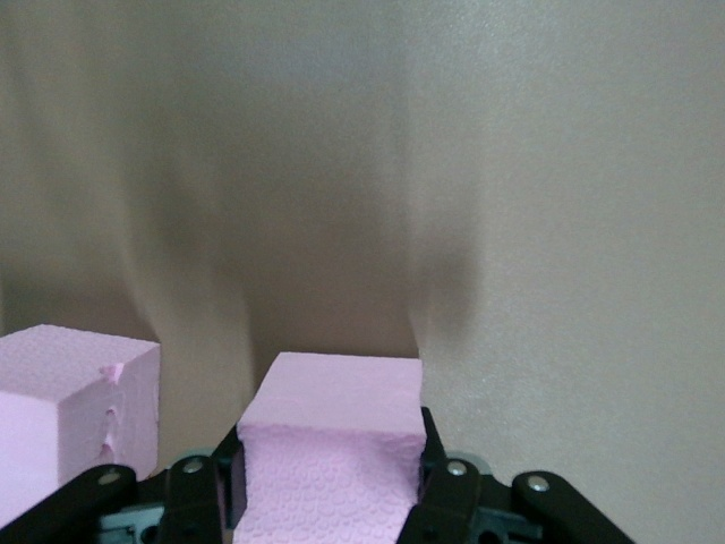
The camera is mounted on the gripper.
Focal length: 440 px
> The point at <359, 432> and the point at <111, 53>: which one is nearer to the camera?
The point at <359, 432>.
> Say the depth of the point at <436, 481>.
Around 0.111 metres.
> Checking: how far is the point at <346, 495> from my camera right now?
Around 0.124 metres.
